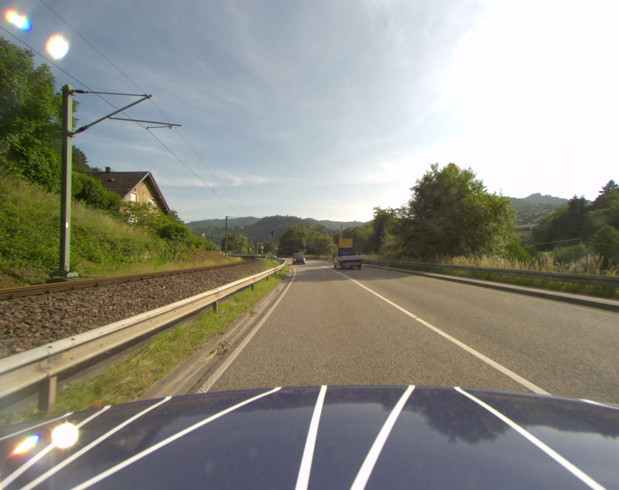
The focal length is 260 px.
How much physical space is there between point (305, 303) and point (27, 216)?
50.5 feet

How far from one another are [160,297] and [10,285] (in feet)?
22.3

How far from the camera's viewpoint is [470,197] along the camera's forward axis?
66.5ft

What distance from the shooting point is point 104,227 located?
20.0m

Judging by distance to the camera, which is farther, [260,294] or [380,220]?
[380,220]

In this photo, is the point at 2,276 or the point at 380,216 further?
the point at 380,216

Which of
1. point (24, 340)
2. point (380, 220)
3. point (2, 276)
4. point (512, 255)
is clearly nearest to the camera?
point (24, 340)

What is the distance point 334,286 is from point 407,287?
3.74 meters

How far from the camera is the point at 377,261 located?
30736 millimetres

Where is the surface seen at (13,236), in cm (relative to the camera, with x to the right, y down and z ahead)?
(-1252, -33, 1187)

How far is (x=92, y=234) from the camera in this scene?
17.7 m

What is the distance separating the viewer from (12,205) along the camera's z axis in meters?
13.9

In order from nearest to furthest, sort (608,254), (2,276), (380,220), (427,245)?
(2,276), (427,245), (380,220), (608,254)

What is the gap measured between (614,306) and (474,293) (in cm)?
358

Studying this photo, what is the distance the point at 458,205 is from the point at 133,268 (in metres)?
24.6

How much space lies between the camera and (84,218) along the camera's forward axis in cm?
1948

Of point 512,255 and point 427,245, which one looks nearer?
point 427,245

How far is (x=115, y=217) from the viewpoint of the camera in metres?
26.0

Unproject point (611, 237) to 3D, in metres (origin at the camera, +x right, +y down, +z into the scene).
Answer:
(72.03, -1.84, 57.41)

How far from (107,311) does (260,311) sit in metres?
3.75

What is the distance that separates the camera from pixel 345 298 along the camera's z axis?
9653mm

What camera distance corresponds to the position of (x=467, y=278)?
1354 centimetres

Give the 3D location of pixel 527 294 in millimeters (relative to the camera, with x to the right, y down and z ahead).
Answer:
(7234, 1645, 8058)
